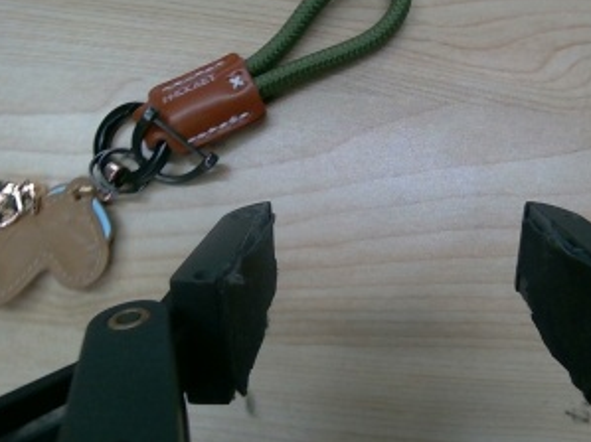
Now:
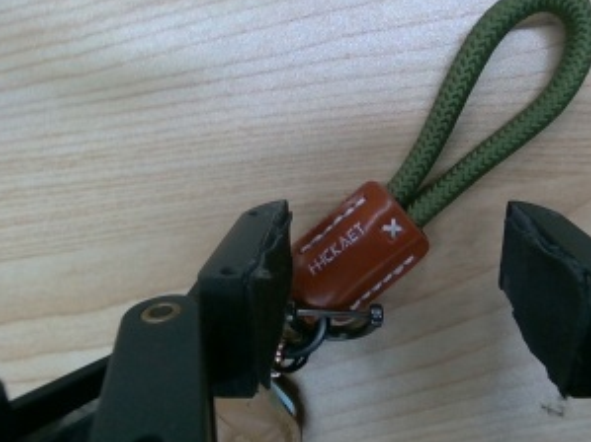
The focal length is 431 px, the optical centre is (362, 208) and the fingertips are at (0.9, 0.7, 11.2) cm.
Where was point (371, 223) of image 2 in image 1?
[220, 75]
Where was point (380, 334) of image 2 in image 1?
[214, 188]
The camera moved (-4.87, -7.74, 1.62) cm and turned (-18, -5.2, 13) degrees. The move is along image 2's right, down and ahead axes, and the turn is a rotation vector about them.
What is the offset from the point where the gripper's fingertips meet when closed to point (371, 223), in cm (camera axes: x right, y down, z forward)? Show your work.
Match in image 1: (220, 75)
Lens distortion: small
Without the rotation = (220, 75) rotated by (18, 5.2, -13) degrees = (199, -49)
Parallax in y = -49 - 223 = -272 px
Pixels from centre = -49 - 208 = -257 px
Depth = (focal length * move down - pixels from centre * move ahead) / parallax = (431 * (-7.74) - (-257) * 1.62) / (-272) = (-3335.94 - (-416.34)) / (-272) = -2919.6 / (-272) = 10.7 cm
Right of the camera = (x - centre x) * depth / focal length = (371 - 362) * 10.7 / 431 = 0.2 cm
Down from the camera = (y - centre y) * depth / focal length = (223 - 208) * 10.7 / 431 = 0.4 cm
From the fingertips = (right, down, depth) - fingertips = (0.2, 0.4, 10.7) - (0.9, 0.7, 11.2) = (-0.7, -0.3, -0.5) cm
Would closing now pinch that exact spot? yes
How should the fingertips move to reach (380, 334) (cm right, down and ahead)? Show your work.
Match in image 1: (214, 188)
Lens distortion: small
Without the rotation = (214, 188) rotated by (18, 5.2, -13) degrees = (234, 81)
Parallax in y = 81 - 334 = -253 px
Pixels from centre = 81 - 208 = -127 px
Depth = (focal length * move down - pixels from centre * move ahead) / parallax = (431 * (-7.74) - (-127) * 1.62) / (-253) = (-3335.94 - (-205.74)) / (-253) = -3130.2 / (-253) = 12.4 cm
Right of the camera = (x - centre x) * depth / focal length = (380 - 362) * 12.4 / 431 = 0.5 cm
Down from the camera = (y - centre y) * depth / focal length = (334 - 208) * 12.4 / 431 = 3.6 cm
From the fingertips = (right, down, depth) - fingertips = (0.5, 3.6, 12.4) - (0.9, 0.7, 11.2) = (-0.4, 2.9, 1.2) cm
Would closing now pinch that exact spot? no
